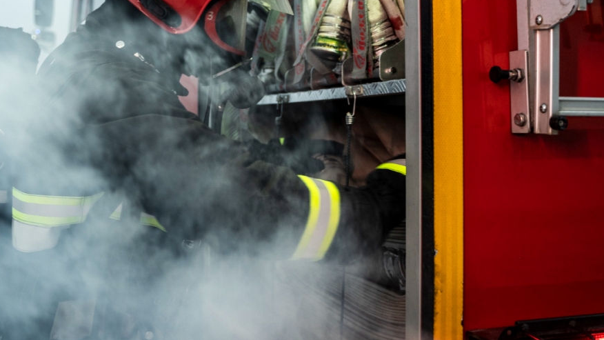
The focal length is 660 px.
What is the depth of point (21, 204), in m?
1.087
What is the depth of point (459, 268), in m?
0.886
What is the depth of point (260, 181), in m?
1.016
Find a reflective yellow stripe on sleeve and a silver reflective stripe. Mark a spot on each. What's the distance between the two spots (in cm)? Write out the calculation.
Reflective yellow stripe on sleeve: at (52, 209), depth ≈ 109.0 cm
Silver reflective stripe: at (318, 219), depth ≈ 101.8 cm
Offset in the image plane ≈ 43.5 cm
Depth offset = 109.0 - 101.8 = 7.2 cm
Distance = √(offset in the image plane² + depth offset²) = √(43.5² + 7.2²) = 44.1 cm
